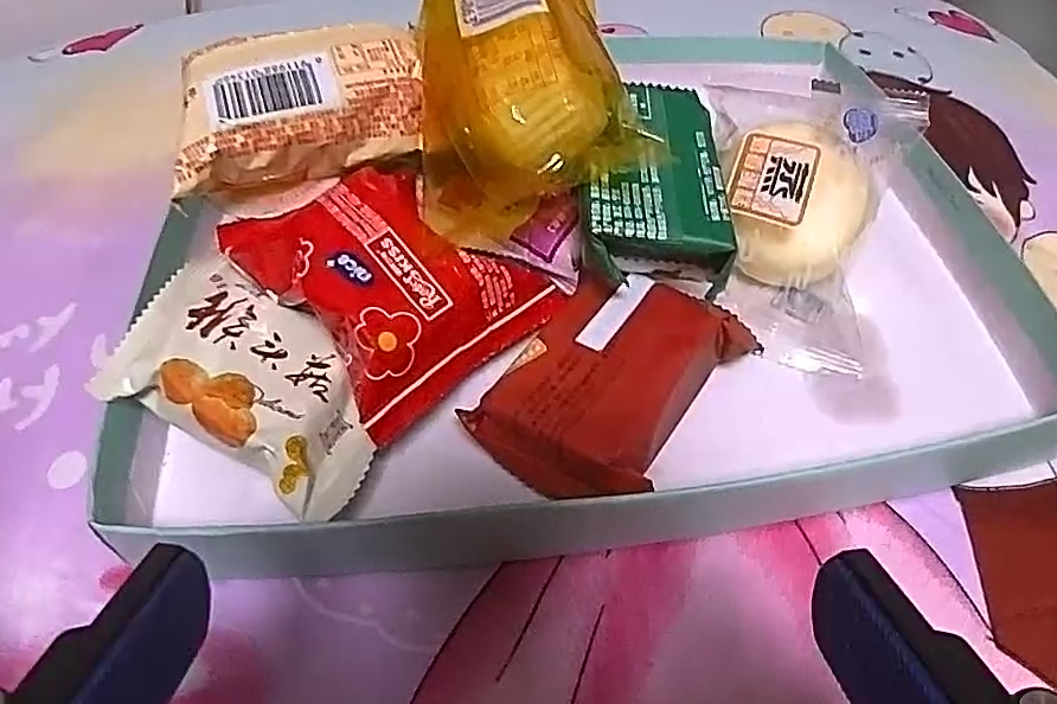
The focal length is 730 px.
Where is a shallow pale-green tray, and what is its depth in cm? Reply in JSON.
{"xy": [942, 467], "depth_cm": 17.5}
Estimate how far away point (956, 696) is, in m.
0.064
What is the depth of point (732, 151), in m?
0.223
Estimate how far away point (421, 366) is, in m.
0.192
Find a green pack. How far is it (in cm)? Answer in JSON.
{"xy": [658, 194], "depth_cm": 19.4}
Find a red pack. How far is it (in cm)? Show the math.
Pixel: (397, 295)
Edges: (327, 189), (472, 372)
Apparent size = sqrt((472 - 327)^2 + (372 - 189)^2) = 233 px
Physical size: about 6.6 cm
Distance = focal length * physical size / apparent size = 730 * 6.6 / 233 = 20.7 cm
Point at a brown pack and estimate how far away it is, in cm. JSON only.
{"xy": [599, 384], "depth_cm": 18.5}
